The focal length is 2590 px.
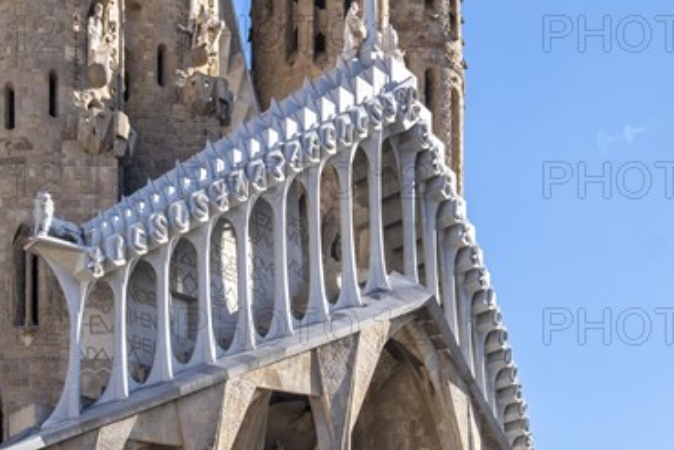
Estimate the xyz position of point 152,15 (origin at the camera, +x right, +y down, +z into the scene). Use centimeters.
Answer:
(-333, -378, 4682)

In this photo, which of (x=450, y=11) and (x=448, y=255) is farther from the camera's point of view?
(x=450, y=11)

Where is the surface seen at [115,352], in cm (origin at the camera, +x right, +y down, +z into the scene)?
(-345, 198, 4046)

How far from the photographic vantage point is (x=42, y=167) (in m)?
43.9

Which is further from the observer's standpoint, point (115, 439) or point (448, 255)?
point (448, 255)

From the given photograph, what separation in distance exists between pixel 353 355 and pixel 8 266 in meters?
5.99

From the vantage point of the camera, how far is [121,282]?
40556 mm

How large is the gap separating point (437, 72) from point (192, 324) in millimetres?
13783

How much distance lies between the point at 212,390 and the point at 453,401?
6684 mm

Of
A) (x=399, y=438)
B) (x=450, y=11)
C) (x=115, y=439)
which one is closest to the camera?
(x=115, y=439)

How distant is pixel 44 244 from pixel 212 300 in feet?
16.1

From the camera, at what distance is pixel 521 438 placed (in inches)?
1968

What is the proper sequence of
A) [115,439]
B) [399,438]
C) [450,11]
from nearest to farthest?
[115,439] < [399,438] < [450,11]

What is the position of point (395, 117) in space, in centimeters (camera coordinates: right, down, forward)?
(103, -189, 4572)

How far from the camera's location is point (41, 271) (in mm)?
43443

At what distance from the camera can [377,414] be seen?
46.9 meters

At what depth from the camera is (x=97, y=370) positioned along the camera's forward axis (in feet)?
138

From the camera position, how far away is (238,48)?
54.8 metres

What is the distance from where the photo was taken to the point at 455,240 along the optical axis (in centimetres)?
4783

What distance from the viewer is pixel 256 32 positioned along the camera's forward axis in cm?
5412

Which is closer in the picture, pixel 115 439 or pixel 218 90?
pixel 115 439

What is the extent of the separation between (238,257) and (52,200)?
3196mm

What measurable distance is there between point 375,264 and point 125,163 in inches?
186
